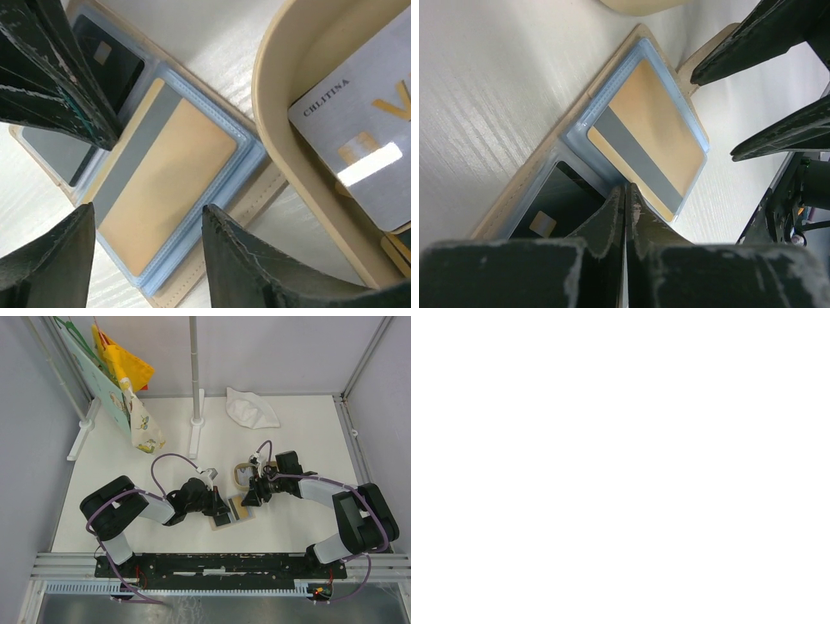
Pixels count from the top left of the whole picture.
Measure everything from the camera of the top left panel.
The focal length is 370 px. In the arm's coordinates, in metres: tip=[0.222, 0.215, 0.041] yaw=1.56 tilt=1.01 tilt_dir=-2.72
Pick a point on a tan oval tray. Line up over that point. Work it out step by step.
Tan oval tray: pixel (273, 90)
Spot straight below the gripper: (179, 205)
Gap right in the picture ≈ 0.049 m
Gap up in the picture ≈ 0.044 m
Picture right, in the arm's axes = (cos(yaw), sin(yaw)) = (cos(1.56), sin(1.56)) = (0.011, 1.000)
Picture up, in the arm's axes = (-sin(yaw), cos(yaw)) = (-1.000, 0.011)
Move = gap right × picture right + gap up × picture up = 0.049 × (0.011, 1.000) + 0.044 × (-1.000, 0.011) = (-0.043, 0.049) m
Target = tip + move = (0.222, 0.215) + (-0.043, 0.049) = (0.179, 0.264) m
Length of the move = √((-0.043)² + 0.049²) = 0.065 m
Already lined up (within 0.02 m)? 0.065 ≥ 0.02, so no
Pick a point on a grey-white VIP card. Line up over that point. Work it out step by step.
Grey-white VIP card: pixel (403, 129)
Spot straight below the gripper: (179, 205)
Gap right in the picture ≈ 0.086 m
Gap up in the picture ≈ 0.029 m
Picture right, in the arm's axes = (cos(yaw), sin(yaw)) = (cos(1.56), sin(1.56)) = (0.011, 1.000)
Picture up, in the arm's axes = (-sin(yaw), cos(yaw)) = (-1.000, 0.011)
Move = gap right × picture right + gap up × picture up = 0.086 × (0.011, 1.000) + 0.029 × (-1.000, 0.011) = (-0.028, 0.086) m
Target = tip + move = (0.222, 0.215) + (-0.028, 0.086) = (0.194, 0.301) m
Length of the move = √((-0.028)² + 0.086²) = 0.090 m
Already lined up (within 0.02 m)? 0.090 ≥ 0.02, so no
